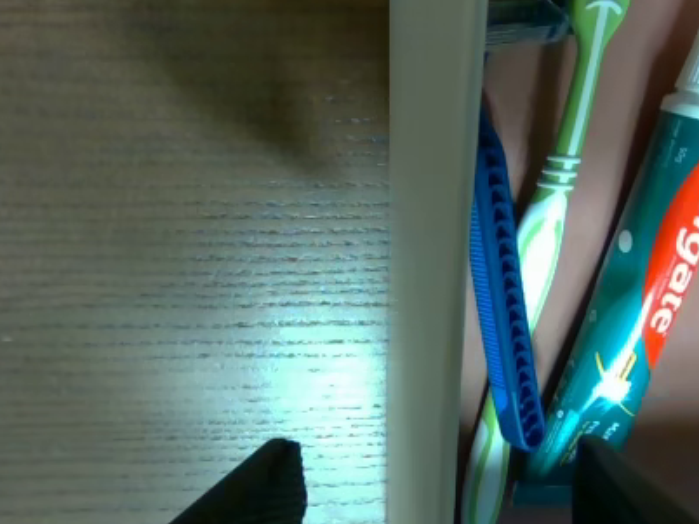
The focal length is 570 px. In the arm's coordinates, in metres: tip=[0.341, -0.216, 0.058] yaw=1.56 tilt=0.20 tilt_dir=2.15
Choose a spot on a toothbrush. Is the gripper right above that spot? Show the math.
Toothbrush: at (595, 2)
Going straight down, the gripper lands at: (381, 306)
Gap right in the picture ≈ 0.049 m
Gap up in the picture ≈ 0.078 m
Picture right, in the arm's axes = (cos(yaw), sin(yaw)) = (cos(1.56), sin(1.56)) = (0.011, 1.000)
Picture up, in the arm's axes = (-sin(yaw), cos(yaw)) = (-1.000, 0.011)
Move = gap right * picture right + gap up * picture up = 0.049 * (0.011, 1.000) + 0.078 * (-1.000, 0.011) = (-0.077, 0.050) m
Goal = tip + move = (0.341, -0.216) + (-0.077, 0.050) = (0.264, -0.166) m
Distance to move = sqrt((-0.077)^2 + 0.050^2) = 0.092 m
Lined up (within 0.02 m)? 0.092 >= 0.02, so no
